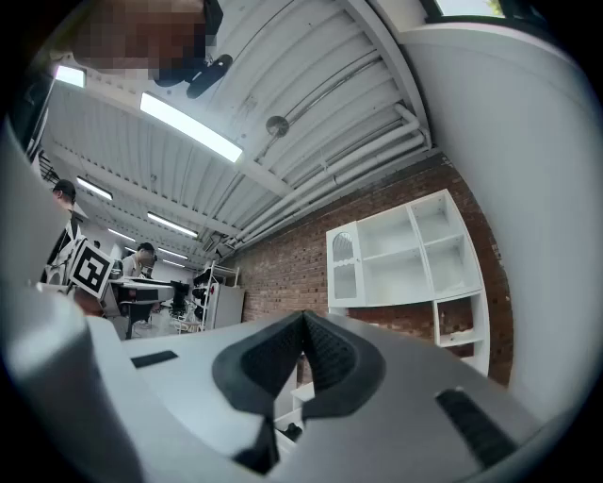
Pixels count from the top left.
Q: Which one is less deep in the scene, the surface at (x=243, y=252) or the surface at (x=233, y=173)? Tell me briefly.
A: That would be the surface at (x=233, y=173).
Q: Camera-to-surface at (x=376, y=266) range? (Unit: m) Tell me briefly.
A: 1.11 m, roughly.
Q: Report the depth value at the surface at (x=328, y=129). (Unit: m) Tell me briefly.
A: Around 1.36 m.
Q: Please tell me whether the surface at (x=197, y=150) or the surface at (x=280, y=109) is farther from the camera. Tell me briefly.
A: The surface at (x=197, y=150), it's more distant.
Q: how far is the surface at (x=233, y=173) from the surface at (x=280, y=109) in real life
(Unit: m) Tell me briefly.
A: Around 1.17 m, point to point.
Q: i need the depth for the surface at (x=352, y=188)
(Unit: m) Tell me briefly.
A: The surface at (x=352, y=188) sits about 1.67 m away.
